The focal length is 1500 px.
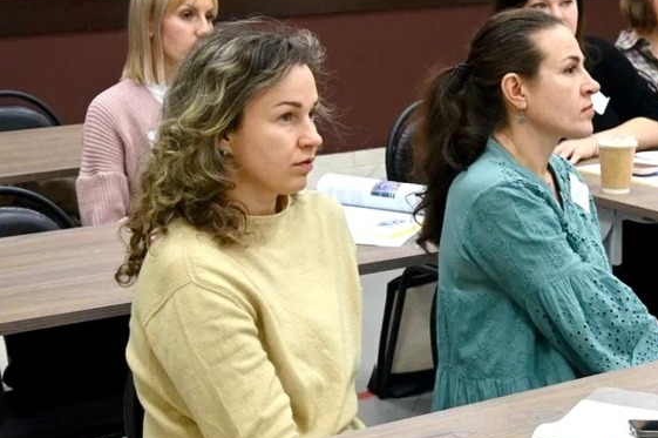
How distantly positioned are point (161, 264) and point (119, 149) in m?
1.73

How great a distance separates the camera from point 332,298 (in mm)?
2343

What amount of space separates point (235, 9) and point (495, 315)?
5054mm

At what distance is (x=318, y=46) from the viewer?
2.43 meters

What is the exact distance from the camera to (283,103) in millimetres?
2285

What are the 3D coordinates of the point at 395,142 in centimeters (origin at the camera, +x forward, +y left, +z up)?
(439, -20, 22)

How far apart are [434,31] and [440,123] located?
5459 mm

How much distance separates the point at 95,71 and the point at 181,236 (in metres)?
5.15

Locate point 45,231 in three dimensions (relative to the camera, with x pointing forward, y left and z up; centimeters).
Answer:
(354, 66, -3)

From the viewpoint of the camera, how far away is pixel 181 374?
2.12 meters

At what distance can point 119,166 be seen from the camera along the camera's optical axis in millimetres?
3848

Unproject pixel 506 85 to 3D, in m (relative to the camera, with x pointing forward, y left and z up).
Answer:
(2.66, -0.32, 0.24)

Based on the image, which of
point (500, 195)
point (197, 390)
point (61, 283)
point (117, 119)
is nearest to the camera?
point (197, 390)

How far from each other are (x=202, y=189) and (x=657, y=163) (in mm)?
2122

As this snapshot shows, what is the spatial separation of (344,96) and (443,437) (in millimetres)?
5908

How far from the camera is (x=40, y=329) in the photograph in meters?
3.06

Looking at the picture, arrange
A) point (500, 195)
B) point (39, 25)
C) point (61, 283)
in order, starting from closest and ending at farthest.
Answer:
point (500, 195) < point (61, 283) < point (39, 25)

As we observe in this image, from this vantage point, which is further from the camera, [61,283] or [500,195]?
[61,283]

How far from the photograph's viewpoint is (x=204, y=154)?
223cm

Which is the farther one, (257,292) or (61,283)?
(61,283)

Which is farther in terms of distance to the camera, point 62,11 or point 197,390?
point 62,11

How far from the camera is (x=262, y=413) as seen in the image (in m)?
2.10

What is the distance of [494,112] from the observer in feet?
8.83
